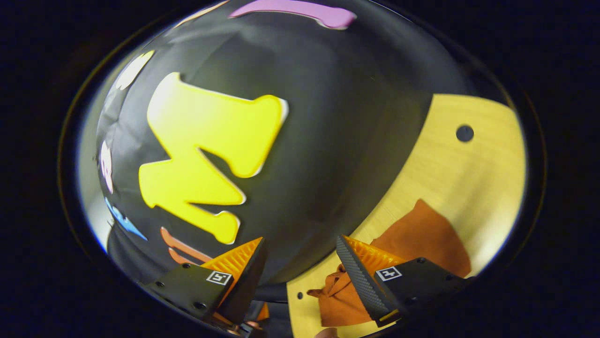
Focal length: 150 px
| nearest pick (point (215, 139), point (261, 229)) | point (215, 139) |
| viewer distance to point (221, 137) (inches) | 8.9 |
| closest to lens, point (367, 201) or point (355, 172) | point (355, 172) |
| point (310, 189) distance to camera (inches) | 12.3 |
